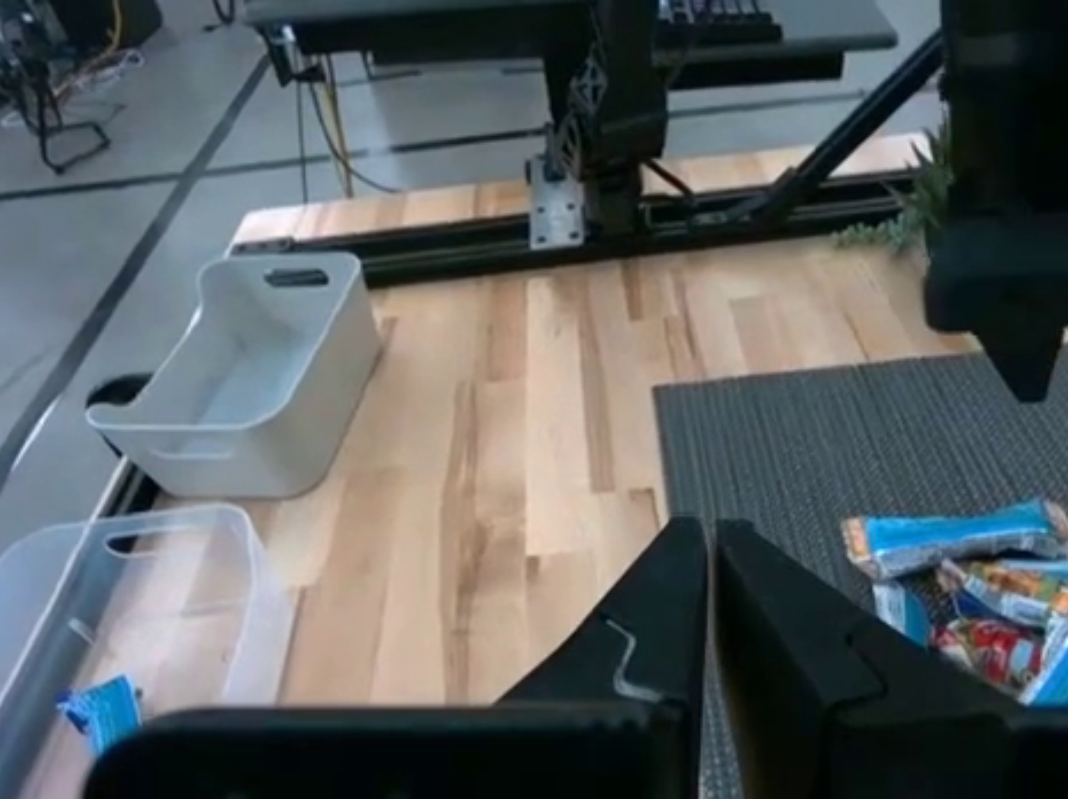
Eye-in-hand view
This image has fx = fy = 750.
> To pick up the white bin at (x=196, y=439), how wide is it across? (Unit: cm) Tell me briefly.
About 21.9 centimetres, judging by the image.
